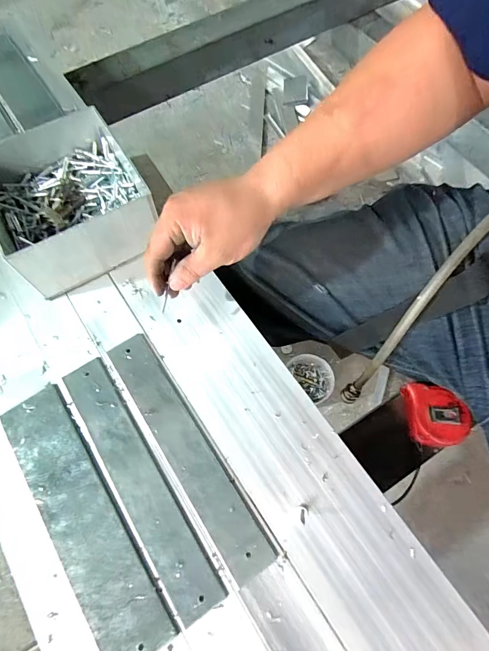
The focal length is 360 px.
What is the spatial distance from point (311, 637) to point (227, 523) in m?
0.106

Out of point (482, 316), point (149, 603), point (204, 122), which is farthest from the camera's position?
point (204, 122)

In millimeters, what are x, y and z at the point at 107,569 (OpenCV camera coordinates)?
(-117, 208, 302)

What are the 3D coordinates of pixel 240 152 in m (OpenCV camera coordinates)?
(-0.016, -0.628, 1.329)

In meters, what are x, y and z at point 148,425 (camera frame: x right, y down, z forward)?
(-0.093, 0.097, 0.345)

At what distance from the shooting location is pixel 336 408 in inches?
35.21

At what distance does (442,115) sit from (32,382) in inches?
17.90

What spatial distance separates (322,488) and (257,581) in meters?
0.094

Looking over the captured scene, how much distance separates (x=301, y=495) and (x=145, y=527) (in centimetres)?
14.1

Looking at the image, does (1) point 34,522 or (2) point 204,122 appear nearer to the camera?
(1) point 34,522

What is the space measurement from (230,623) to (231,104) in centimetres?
143.8

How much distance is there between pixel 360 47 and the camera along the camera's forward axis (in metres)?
1.006

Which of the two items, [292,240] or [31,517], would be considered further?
[292,240]

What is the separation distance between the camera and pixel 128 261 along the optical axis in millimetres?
416

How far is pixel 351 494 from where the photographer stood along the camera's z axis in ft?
1.073

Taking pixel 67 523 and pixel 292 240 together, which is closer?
pixel 67 523

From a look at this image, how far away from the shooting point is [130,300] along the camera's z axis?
40.2 centimetres

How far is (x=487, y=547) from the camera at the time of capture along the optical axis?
2.565ft

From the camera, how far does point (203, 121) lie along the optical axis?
1301 mm

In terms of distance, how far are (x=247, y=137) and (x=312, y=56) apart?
0.463 meters

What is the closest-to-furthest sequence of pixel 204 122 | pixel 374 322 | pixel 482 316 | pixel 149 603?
pixel 149 603
pixel 482 316
pixel 374 322
pixel 204 122

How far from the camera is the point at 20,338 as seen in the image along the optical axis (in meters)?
0.383

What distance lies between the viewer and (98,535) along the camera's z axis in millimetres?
310
